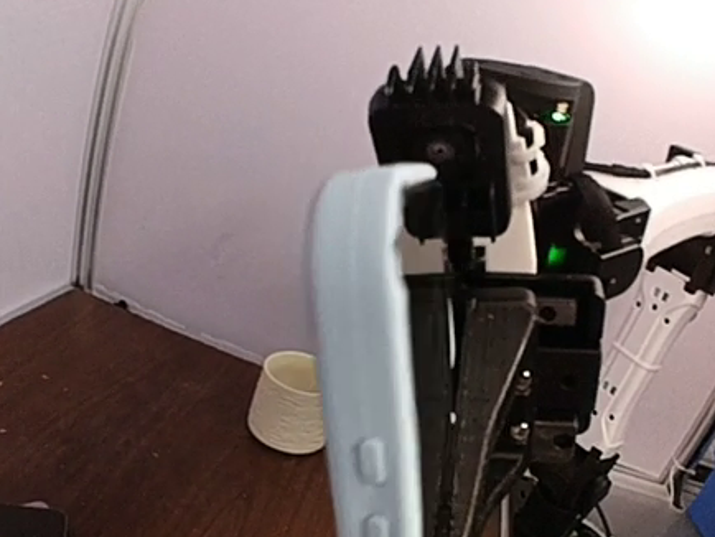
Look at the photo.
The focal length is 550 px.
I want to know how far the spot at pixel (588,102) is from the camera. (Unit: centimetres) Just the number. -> 23.7
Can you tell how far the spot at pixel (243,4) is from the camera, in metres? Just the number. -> 0.712
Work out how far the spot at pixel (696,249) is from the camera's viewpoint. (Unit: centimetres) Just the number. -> 44.2
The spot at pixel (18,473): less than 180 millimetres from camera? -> no
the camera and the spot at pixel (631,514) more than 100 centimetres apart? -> no
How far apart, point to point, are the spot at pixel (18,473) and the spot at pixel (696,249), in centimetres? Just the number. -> 67.9
